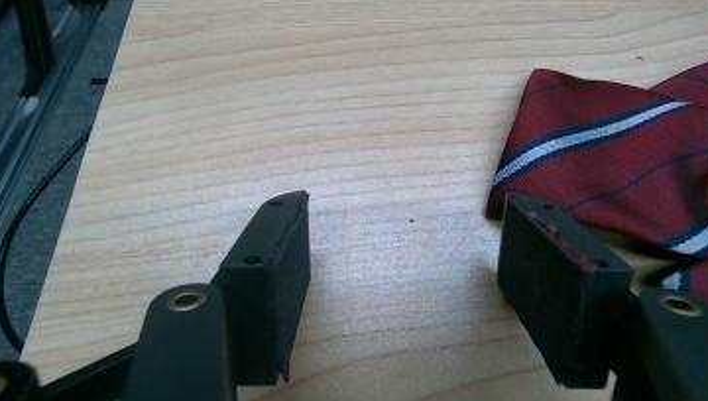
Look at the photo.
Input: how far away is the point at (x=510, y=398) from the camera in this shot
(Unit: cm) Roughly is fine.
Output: Roughly 9 centimetres.
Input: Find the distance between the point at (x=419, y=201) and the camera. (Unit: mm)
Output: Roughly 120 millimetres.
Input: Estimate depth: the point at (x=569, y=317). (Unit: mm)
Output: Roughly 68 millimetres.
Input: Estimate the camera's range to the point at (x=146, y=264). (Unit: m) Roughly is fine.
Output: Roughly 0.11 metres.
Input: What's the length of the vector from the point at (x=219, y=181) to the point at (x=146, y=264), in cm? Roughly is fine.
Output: Roughly 3 centimetres.
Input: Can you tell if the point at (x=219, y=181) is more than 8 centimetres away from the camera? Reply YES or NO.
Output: YES.
